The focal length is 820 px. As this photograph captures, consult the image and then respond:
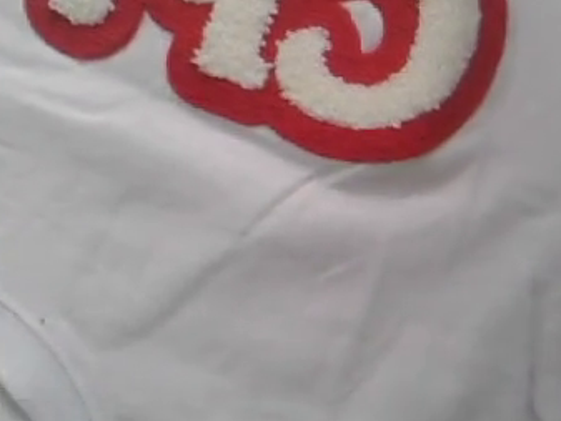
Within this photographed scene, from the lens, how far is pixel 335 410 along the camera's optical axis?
0.265 meters

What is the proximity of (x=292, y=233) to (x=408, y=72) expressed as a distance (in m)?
0.063

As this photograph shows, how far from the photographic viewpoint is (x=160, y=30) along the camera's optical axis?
260 mm

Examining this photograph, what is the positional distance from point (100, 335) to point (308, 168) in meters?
0.086

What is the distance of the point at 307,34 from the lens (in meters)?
0.256

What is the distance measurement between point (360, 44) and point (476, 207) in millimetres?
63

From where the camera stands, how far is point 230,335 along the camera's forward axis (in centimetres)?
26.7

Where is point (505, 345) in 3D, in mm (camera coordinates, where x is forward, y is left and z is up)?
(260, -71, -42)

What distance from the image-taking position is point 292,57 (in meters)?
0.257

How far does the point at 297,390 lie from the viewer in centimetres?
26.6

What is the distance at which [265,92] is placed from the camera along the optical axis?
0.849 ft

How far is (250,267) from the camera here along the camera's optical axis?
0.264 metres

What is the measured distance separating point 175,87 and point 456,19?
9.2 centimetres

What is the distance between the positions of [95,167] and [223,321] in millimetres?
65

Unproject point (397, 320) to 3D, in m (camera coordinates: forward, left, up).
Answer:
(0.262, -0.037, -0.035)

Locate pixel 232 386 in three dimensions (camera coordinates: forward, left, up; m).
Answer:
(0.268, 0.015, -0.056)

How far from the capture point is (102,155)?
266mm

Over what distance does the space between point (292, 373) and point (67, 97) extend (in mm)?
114
